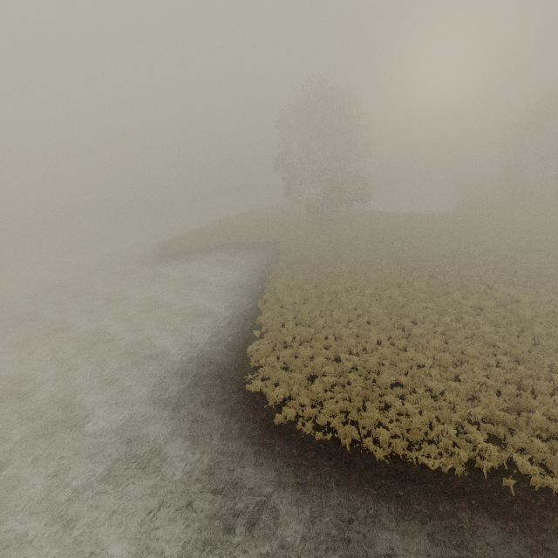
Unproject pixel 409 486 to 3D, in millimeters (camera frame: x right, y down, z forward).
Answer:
(4380, 6987, 9375)

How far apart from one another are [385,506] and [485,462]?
12.2ft

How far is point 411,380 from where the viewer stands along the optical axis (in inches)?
501

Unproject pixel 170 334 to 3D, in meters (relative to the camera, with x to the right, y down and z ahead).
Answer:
(-7.68, 3.92, 19.73)

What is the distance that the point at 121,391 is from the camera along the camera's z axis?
1519 cm

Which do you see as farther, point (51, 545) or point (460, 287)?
point (460, 287)

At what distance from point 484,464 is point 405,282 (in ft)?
44.7

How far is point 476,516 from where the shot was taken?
8.47 m

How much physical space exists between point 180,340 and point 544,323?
21282 millimetres

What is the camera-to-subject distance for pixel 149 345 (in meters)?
18.8

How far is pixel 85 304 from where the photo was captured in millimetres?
25891

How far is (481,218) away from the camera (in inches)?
1339

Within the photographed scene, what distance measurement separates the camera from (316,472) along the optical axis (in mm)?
10125

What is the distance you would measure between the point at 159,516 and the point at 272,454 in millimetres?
4272

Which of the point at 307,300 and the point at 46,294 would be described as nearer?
the point at 307,300

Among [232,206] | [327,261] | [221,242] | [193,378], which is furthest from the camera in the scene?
[232,206]

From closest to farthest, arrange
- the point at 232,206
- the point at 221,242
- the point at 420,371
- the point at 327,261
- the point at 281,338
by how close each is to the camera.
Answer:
the point at 420,371 → the point at 281,338 → the point at 327,261 → the point at 221,242 → the point at 232,206

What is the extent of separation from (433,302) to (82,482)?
20821mm

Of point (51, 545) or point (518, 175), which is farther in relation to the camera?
point (518, 175)
